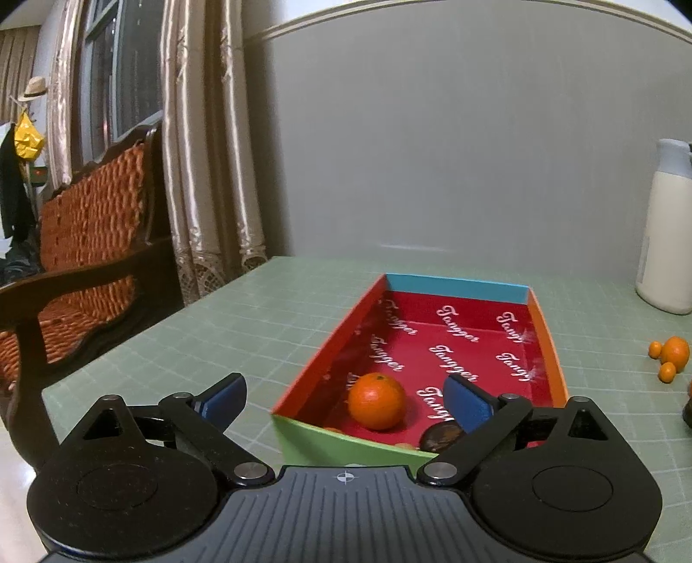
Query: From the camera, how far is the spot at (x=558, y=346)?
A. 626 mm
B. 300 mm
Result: B. 300 mm
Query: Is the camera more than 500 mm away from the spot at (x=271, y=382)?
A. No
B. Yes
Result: A. No
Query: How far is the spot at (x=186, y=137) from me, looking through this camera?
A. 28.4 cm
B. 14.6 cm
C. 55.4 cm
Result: C. 55.4 cm
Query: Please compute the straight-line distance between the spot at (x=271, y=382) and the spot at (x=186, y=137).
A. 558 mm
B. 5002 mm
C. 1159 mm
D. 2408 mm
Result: A. 558 mm
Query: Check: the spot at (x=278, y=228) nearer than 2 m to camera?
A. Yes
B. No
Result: A. Yes
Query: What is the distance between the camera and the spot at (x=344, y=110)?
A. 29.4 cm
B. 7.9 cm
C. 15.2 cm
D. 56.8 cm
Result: D. 56.8 cm
